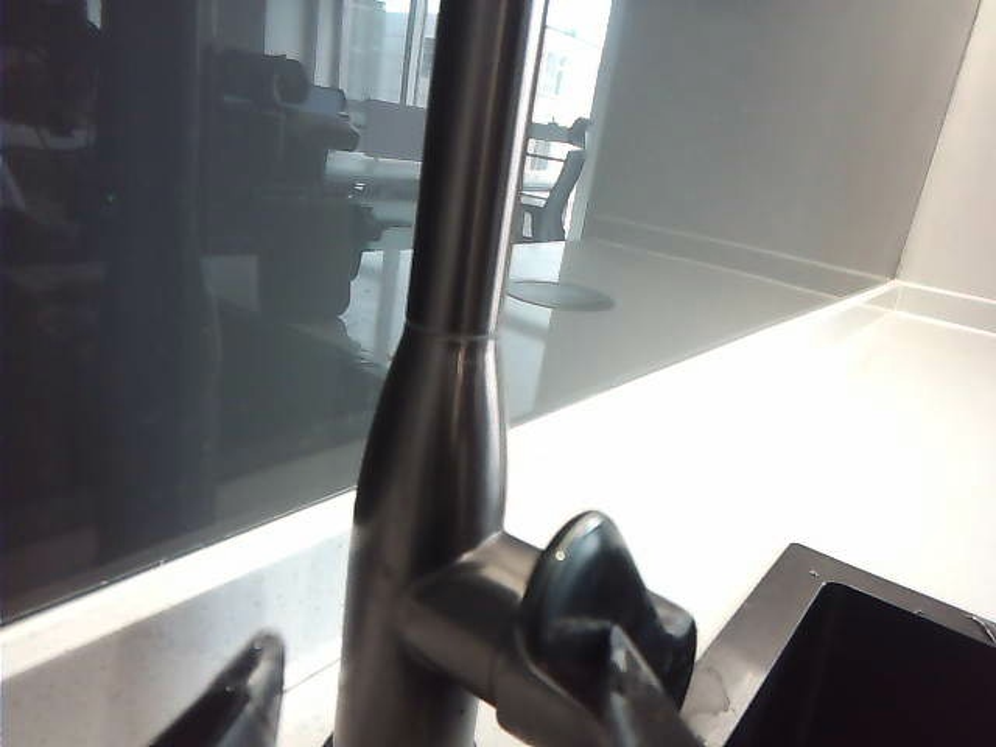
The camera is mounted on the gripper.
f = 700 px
Question: which way to nudge the arm for the faucet at x=554, y=634, left or right
Tell me briefly.
Answer: Right, judging by the image.

Question: What is the depth gap between the gripper fingertips and the faucet at x=554, y=634, along the approach direction only in m? Tell me briefly.
Answer: About 0.026 metres.

